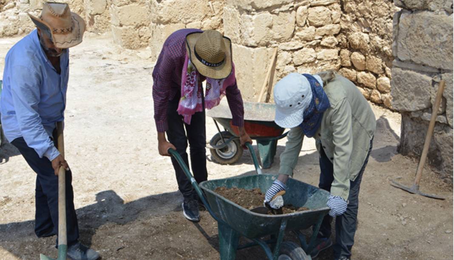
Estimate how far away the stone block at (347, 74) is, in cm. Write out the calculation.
Edge pixels: (340, 69), (356, 78)
Physical size: about 30.1 cm
Apparent size = sqrt((356 - 340)^2 + (78 - 69)^2) = 18 px
Focal length: about 500 px
Distance = focal length * physical size / apparent size = 500 * 30.1 / 18 = 836.1 cm
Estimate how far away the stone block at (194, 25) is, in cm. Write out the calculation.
Edge pixels: (185, 25), (201, 25)
Physical size: about 31.1 cm
Apparent size = 201 - 185 = 16 px
Distance = focal length * physical size / apparent size = 500 * 31.1 / 16 = 971.9 cm
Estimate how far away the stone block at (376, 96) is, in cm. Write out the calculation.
Edge pixels: (376, 89), (376, 103)
Physical size: about 20.7 cm
Apparent size = 103 - 89 = 14 px
Distance = focal length * physical size / apparent size = 500 * 20.7 / 14 = 739.3 cm
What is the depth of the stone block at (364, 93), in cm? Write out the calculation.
Edge pixels: (357, 86), (368, 100)
Physical size: about 27.5 cm
Apparent size = sqrt((368 - 357)^2 + (100 - 86)^2) = 18 px
Distance = focal length * physical size / apparent size = 500 * 27.5 / 18 = 763.9 cm
